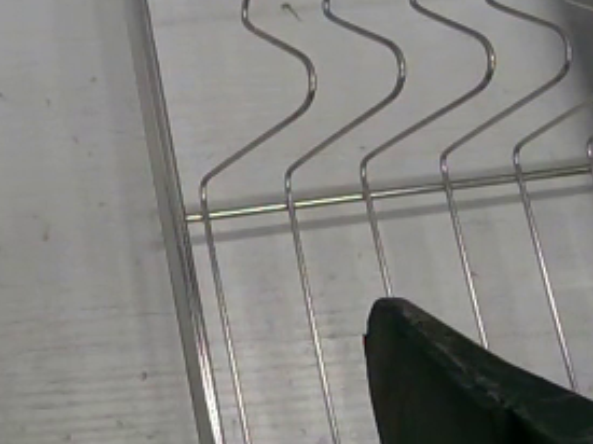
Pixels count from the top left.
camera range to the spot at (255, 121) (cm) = 34.1
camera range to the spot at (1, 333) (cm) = 29.1
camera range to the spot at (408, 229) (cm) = 34.4
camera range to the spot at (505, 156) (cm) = 36.5
